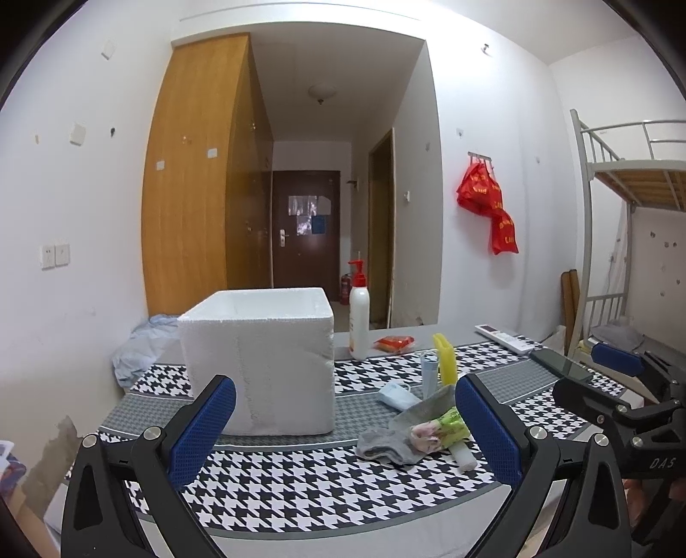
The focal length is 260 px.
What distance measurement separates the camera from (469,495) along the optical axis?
19.3cm

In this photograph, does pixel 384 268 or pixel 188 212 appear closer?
pixel 188 212

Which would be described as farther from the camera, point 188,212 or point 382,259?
point 382,259

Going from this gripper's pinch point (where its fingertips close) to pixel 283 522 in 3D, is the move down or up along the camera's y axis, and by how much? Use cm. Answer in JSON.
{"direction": "down", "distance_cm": 17.3}

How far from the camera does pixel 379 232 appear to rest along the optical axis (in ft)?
9.591

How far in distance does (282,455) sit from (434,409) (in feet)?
0.661

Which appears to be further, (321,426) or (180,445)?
(321,426)

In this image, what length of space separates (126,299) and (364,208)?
9.099 ft

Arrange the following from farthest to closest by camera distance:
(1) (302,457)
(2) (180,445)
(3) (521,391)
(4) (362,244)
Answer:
(4) (362,244) > (3) (521,391) > (1) (302,457) > (2) (180,445)

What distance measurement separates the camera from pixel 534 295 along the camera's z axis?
1717 millimetres

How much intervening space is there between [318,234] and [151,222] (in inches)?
111.43

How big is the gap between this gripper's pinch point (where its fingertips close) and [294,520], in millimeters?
186

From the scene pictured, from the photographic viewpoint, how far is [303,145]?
3.574 m

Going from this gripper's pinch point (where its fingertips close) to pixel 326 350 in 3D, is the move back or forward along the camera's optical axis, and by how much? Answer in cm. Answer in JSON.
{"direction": "forward", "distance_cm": 15.4}

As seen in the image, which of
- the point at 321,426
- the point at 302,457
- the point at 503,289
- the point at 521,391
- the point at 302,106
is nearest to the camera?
the point at 302,457

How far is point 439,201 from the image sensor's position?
1.475 metres

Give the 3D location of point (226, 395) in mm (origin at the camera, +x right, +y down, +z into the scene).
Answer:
(-50, 41, 98)

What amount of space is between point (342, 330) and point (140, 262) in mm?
2130

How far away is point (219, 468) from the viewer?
0.762 feet

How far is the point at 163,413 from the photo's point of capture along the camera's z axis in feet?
1.016

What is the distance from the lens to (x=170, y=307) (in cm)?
138.3

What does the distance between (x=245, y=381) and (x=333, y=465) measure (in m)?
0.140

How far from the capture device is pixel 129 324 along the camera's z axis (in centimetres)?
112.1

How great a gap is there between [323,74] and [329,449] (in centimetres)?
268.2

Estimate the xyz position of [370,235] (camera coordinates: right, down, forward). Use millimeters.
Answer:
(292, -725, 2947)

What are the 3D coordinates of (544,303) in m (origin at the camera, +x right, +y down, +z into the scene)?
(1.683, 0.042, 1.763)

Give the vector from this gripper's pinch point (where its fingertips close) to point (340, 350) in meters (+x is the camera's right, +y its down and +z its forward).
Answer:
(-0.010, 0.079, 0.449)
